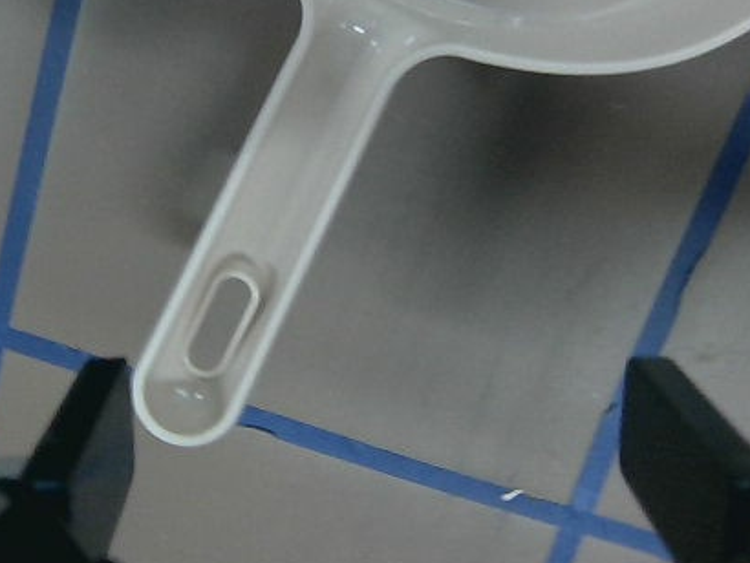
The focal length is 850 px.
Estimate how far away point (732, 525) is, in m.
0.11
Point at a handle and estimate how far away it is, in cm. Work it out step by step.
Pixel: (310, 127)
Edges: (177, 443), (378, 3)
Size in pixels = √((378 − 177)² + (443 − 3)²) = 484 px
Real size ≈ 16.0 cm
Depth = focal length × real size ÷ size in pixels = 850 × 16.0 ÷ 484 = 28.1 cm
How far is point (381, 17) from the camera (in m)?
0.27
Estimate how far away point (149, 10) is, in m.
0.30
